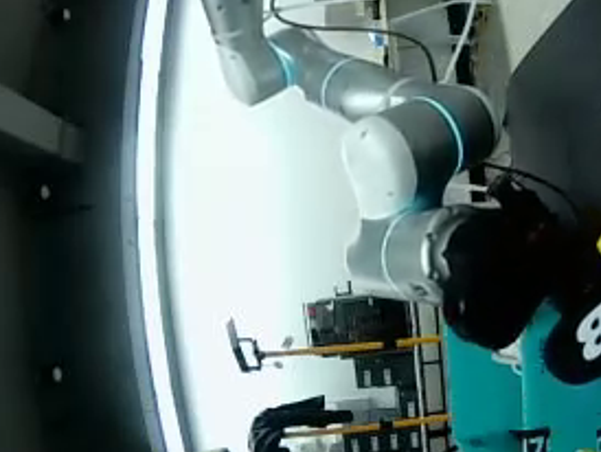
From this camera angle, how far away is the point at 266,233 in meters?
3.35

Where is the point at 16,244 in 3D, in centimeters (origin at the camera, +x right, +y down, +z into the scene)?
(-209.1, 4.5, 291.2)

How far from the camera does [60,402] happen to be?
3089 mm

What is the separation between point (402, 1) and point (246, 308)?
258.9cm

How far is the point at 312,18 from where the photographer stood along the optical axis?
136.90 inches

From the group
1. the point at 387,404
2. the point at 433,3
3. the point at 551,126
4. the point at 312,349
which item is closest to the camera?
the point at 551,126

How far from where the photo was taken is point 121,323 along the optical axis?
3.19 meters

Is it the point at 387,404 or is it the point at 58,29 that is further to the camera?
the point at 58,29

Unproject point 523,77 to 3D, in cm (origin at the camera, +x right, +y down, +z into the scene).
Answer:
(36.8, -27.0, 70.6)

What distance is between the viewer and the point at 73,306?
10.672ft

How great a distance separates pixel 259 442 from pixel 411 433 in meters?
0.98

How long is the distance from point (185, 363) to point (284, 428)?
119.6 cm

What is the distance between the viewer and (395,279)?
446 millimetres

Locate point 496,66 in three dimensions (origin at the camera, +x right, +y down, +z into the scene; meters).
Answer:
(1.217, -1.082, 2.706)

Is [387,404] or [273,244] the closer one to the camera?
[387,404]

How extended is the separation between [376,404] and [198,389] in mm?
1409

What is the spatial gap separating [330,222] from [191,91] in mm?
1547

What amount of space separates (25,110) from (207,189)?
4.963 ft

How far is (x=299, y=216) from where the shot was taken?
3.32 meters

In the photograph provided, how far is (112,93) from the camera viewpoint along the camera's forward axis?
3.30 meters

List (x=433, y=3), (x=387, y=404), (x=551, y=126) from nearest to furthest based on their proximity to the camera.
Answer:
(x=551, y=126) < (x=387, y=404) < (x=433, y=3)

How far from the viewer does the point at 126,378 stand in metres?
3.18

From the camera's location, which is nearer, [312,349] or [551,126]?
[551,126]
